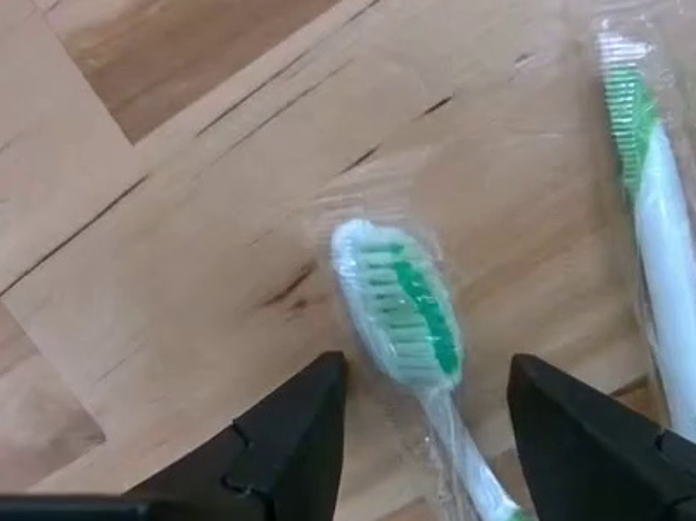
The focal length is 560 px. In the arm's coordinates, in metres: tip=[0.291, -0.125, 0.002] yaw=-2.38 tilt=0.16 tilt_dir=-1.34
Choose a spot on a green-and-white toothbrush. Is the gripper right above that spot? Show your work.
Green-and-white toothbrush: pixel (404, 318)
Where the gripper would land: (424, 384)
Offset right in the picture ≈ -0.004 m
Offset up in the picture ≈ 0.013 m
Picture right, in the arm's axes = (cos(yaw), sin(yaw)) = (cos(-2.38), sin(-2.38)) = (-0.724, -0.690)
Picture up, in the arm's axes = (-sin(yaw), cos(yaw)) = (0.690, -0.724)
Move = offset right × picture right + offset up × picture up = -0.004 × (-0.724, -0.690) + 0.013 × (0.690, -0.724) = (0.012, -0.007) m
Target = tip + move = (0.291, -0.125) + (0.012, -0.007) = (0.303, -0.132) m
Length of the move = √(0.012² + (-0.007)²) = 0.014 m
Lined up (within 0.02 m)? 0.014 < 0.02, so yes
